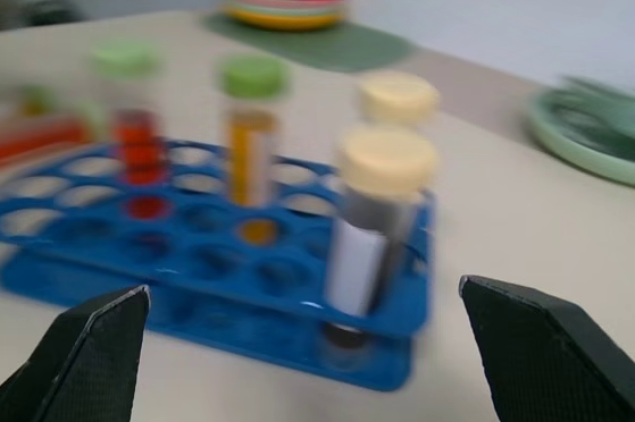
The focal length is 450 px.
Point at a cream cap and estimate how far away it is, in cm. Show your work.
Position in the image: (386, 162)
Opposite edges: (339, 159), (437, 167)
Span in pixels = √((437 - 339)² + (167 - 159)²) = 98 px
Real span ≈ 3.6 cm
Depth = focal length × real span / span in pixels = 450 × 3.6 / 98 = 16.5 cm
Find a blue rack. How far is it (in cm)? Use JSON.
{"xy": [232, 278], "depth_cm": 21.5}
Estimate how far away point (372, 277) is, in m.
0.186
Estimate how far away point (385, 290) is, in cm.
19.4
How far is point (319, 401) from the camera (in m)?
0.217
